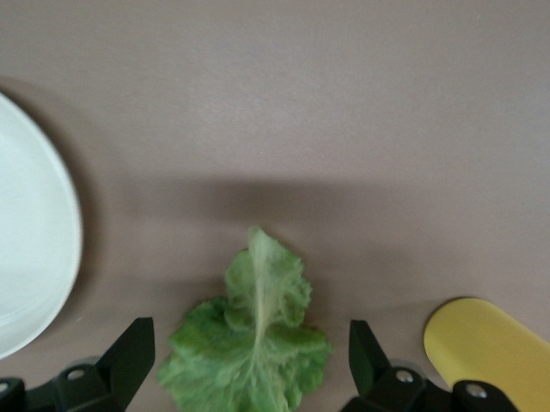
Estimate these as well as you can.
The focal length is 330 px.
> How far does the camera sit from the point at (178, 87)?
217 millimetres.
> How long would a straight line from the point at (337, 334) to the point at (513, 191) be?
164 millimetres.
> So how far away from us is the point at (533, 119) in this picture?
226 millimetres.
